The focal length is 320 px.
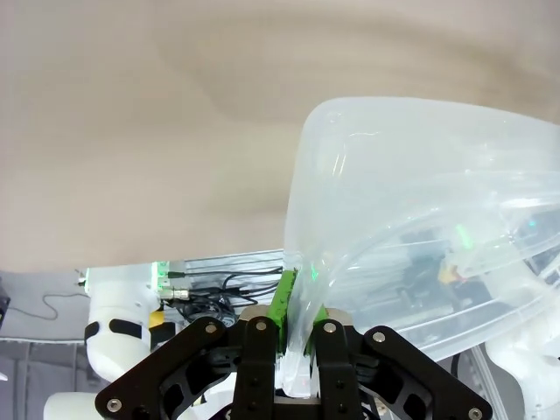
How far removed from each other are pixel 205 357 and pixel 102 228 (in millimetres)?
303

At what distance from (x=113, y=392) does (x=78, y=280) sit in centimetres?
217.6

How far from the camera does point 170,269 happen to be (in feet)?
2.00

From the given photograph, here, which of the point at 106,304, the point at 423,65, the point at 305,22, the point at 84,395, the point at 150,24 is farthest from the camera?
the point at 106,304

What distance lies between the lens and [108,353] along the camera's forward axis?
0.41 m

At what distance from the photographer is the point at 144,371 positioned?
0.290 ft

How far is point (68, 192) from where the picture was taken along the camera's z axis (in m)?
0.29

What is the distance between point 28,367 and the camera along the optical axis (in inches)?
87.31

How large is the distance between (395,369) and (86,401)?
1.562 feet

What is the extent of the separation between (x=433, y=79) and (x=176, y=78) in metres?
0.25

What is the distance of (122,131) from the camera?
25.9 centimetres

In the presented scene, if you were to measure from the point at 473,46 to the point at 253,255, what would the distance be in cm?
56.3

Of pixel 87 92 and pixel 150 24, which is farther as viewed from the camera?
pixel 87 92

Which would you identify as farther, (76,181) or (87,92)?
(76,181)

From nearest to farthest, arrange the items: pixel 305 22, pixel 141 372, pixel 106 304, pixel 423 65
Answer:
pixel 141 372
pixel 305 22
pixel 423 65
pixel 106 304

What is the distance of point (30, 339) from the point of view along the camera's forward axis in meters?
2.35

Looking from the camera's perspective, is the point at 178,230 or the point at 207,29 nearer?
the point at 207,29

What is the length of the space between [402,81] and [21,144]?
38.1 centimetres

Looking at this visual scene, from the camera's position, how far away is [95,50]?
19.8 cm

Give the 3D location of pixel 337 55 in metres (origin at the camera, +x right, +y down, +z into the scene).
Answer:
(0.049, -0.137, 0.247)

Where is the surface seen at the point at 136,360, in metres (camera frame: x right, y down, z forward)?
(-0.225, 0.229, 0.425)

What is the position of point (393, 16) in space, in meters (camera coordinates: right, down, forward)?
(0.097, -0.171, 0.224)

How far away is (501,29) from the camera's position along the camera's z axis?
23.5 centimetres
